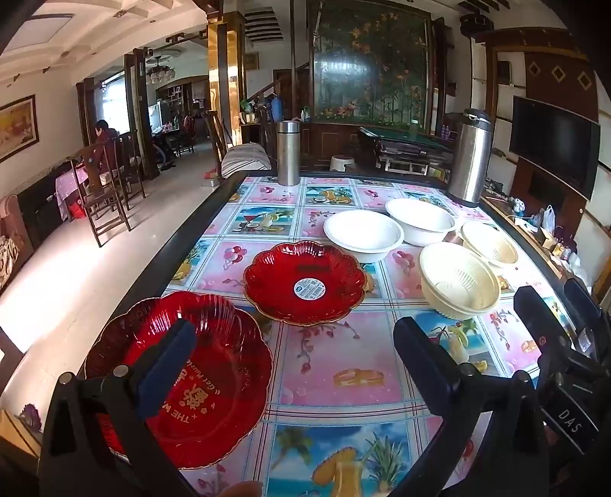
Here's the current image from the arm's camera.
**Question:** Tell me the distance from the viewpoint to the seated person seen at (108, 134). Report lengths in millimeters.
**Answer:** 1911 millimeters.

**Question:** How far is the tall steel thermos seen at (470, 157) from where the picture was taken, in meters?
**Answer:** 0.519 meters.

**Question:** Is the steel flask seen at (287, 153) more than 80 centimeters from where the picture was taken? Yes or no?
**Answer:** No.

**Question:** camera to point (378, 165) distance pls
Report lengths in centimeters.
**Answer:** 240.6 centimeters.

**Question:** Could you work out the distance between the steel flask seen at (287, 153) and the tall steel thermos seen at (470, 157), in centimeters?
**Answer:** 55.8 centimeters.

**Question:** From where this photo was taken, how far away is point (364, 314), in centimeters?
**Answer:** 28.8 centimeters.

